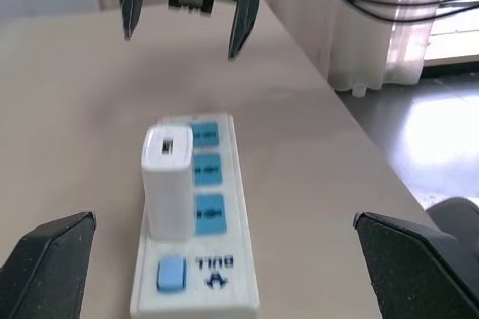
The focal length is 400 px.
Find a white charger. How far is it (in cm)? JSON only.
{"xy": [166, 181], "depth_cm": 18.2}
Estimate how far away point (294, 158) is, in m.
0.30
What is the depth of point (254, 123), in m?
0.35
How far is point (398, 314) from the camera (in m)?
0.08
